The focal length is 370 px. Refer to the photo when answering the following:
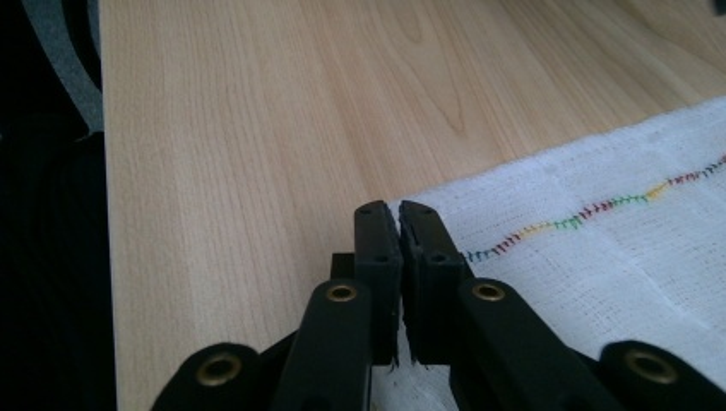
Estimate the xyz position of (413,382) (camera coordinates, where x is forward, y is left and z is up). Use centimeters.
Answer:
(8.8, -1.2, -4.2)

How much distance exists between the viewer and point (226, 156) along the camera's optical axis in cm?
13.2

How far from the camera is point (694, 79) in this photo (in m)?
0.161

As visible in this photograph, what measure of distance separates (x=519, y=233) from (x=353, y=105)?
0.254ft

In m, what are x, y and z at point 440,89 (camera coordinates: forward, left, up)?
(0.151, -0.032, 0.048)

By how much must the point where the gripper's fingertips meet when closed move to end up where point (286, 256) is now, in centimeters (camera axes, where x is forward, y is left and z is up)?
(0.6, 3.3, -0.8)

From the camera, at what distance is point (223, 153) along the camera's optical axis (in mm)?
132

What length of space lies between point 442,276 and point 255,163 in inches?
3.29

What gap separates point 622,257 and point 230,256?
5.12 inches

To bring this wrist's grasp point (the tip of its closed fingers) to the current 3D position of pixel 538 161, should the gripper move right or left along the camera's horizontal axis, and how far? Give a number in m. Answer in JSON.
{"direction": "right", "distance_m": 0.057}

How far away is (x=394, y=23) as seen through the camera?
166mm

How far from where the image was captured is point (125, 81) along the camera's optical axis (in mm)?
143

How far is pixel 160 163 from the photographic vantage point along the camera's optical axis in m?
0.130

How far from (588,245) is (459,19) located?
0.370ft

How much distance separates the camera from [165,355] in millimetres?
105

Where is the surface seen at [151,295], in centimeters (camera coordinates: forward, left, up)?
(11.1, 6.3, -2.7)

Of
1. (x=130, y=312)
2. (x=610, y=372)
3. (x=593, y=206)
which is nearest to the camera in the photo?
(x=610, y=372)

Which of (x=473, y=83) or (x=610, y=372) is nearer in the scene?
(x=610, y=372)

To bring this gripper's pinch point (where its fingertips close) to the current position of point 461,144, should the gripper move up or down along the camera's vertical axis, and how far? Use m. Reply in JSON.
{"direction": "up", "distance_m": 0.032}

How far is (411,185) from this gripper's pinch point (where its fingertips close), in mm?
26

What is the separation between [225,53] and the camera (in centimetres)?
15.2

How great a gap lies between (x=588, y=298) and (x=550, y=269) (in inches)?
0.55

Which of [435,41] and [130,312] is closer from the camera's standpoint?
[130,312]

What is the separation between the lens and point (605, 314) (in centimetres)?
11.6

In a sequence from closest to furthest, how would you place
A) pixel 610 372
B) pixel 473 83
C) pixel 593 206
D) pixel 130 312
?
pixel 610 372 < pixel 130 312 < pixel 593 206 < pixel 473 83

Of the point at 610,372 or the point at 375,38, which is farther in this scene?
the point at 375,38

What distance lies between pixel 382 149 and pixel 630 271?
9.4 centimetres
